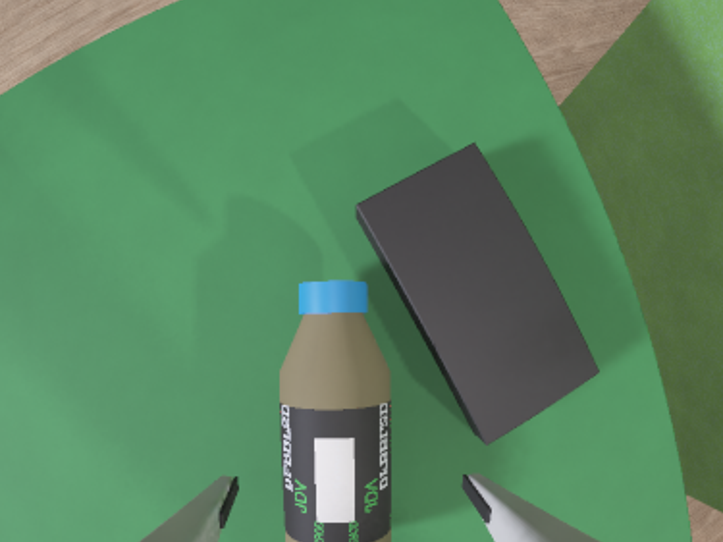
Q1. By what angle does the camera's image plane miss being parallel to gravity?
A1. 84 deg

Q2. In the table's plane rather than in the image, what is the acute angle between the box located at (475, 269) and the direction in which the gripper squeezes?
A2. 61 deg

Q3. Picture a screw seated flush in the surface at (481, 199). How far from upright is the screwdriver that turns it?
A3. 0 deg

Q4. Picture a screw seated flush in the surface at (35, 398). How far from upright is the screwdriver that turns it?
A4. 0 deg

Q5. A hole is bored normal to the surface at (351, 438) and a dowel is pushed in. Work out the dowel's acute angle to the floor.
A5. 72 deg

